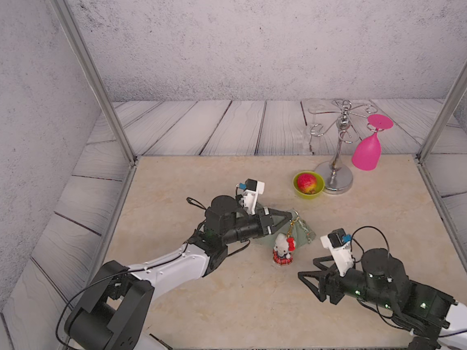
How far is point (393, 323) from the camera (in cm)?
55.3
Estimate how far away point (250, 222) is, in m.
0.731
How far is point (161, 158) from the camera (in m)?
1.251
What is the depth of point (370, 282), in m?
0.574
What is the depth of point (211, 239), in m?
0.677
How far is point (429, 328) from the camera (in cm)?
52.6
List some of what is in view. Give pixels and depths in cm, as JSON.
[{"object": "pink wine glass", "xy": [365, 155], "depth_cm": 99.1}, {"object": "green bowl", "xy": [308, 185], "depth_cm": 106.8}, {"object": "silver glass rack stand", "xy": [335, 176], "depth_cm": 114.6}, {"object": "red apple", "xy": [307, 182], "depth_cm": 107.7}]
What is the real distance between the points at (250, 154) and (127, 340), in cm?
90.1
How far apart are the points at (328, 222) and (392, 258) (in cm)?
48.6
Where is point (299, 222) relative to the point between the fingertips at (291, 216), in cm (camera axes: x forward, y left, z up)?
1.6, -2.1, -1.8
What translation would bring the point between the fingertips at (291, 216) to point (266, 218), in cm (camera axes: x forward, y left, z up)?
-4.3, 6.5, 0.0
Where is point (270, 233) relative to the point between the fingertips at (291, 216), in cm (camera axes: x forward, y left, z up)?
-5.1, 5.6, -3.6
